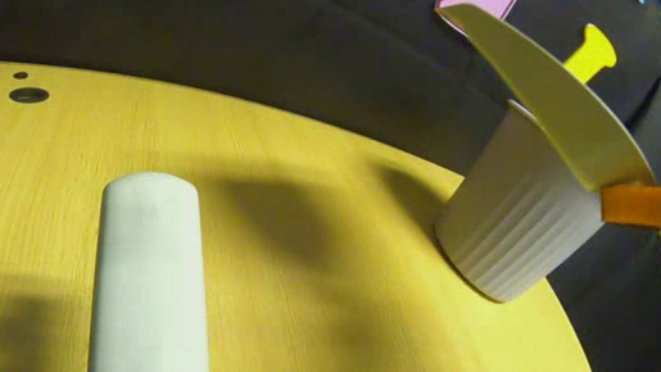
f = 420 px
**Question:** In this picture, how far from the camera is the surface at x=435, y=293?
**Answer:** Roughly 459mm.

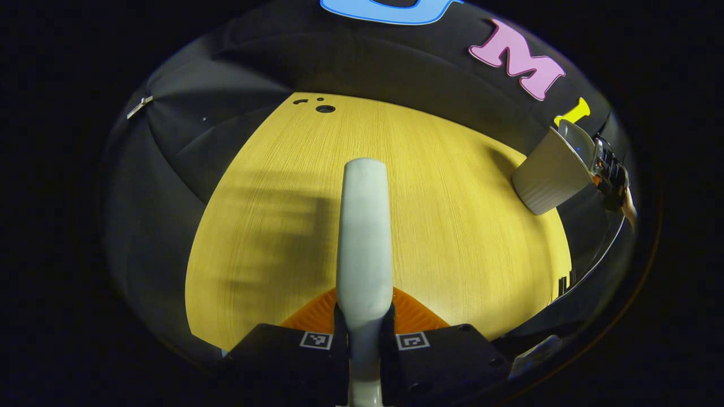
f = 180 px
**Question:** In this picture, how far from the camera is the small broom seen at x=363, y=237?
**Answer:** Roughly 115mm.

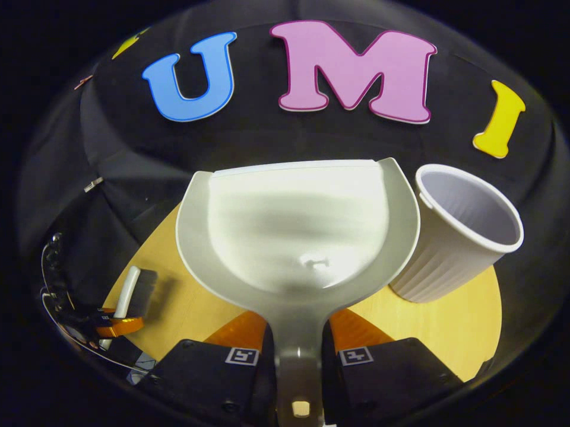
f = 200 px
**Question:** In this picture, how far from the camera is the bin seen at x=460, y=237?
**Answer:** Roughly 120mm.

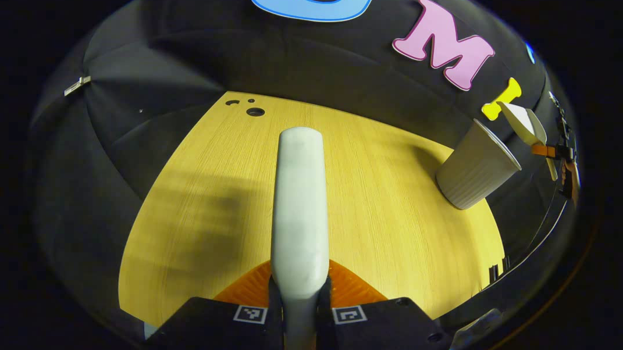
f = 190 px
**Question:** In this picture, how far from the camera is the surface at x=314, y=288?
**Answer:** Roughly 93mm.

